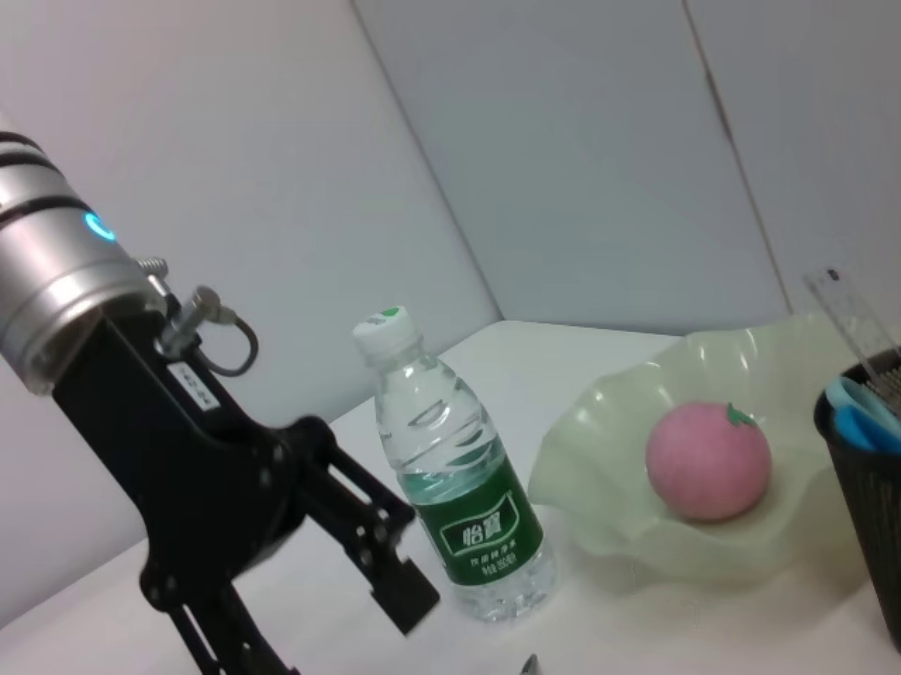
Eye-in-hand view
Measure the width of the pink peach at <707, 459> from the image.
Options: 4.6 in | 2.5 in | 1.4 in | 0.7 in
2.5 in
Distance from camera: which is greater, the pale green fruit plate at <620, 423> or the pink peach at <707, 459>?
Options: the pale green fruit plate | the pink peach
the pale green fruit plate
